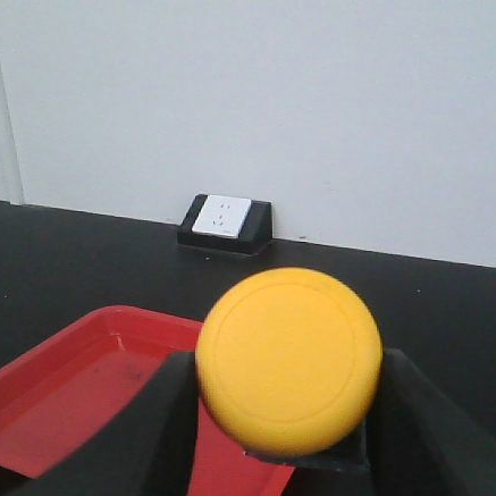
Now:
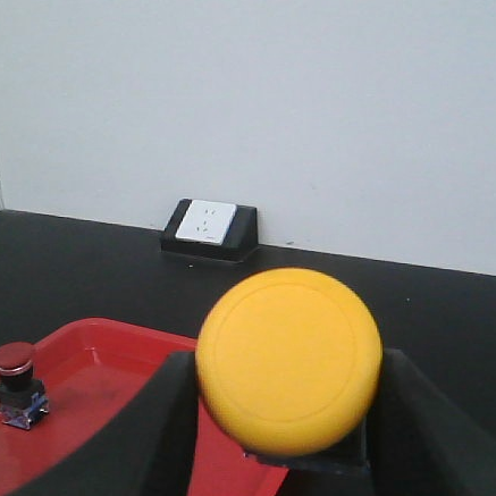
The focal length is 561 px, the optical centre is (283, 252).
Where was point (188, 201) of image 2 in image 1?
[204, 196]
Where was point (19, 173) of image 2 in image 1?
[40, 168]
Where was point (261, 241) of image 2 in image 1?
[275, 235]
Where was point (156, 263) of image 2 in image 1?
[173, 256]
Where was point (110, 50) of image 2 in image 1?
[130, 50]
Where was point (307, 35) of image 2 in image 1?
[321, 36]
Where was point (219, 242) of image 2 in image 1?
[234, 235]
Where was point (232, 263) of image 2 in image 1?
[246, 256]
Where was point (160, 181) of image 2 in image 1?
[177, 176]
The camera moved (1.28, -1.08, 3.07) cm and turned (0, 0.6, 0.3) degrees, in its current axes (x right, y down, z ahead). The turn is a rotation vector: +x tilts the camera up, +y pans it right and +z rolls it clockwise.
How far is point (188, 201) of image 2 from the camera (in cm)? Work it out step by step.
Match in image 1: (204, 196)
Lens distortion: small
Without the rotation = (204, 196) rotated by (0, -0.6, -0.3) degrees = (198, 196)
Parallax in x = 198 - 188 = 10 px
Pixels from centre = 198 - 283 = -85 px
Depth = (focal length * move right - pixels from centre * move ahead) / parallax = (561 * 1.28 - (-85) * 3.07) / 10 = (718.08 - (-260.95)) / 10 = 979.03 / 10 = 97.9 cm
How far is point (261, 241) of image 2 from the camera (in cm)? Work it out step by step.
Match in image 1: (275, 235)
Lens distortion: small
Without the rotation = (275, 235) rotated by (0, -0.6, -0.3) degrees = (269, 235)
Parallax in x = 269 - 261 = 8 px, too small to triangulate
Depth ~ 99.1 cm
